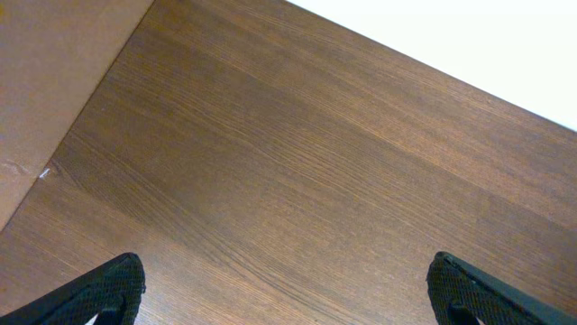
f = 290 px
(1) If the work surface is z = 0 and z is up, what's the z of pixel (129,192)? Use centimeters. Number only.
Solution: 0.0
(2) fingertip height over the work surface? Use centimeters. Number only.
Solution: 33.8
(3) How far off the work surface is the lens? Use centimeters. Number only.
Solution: 43.8
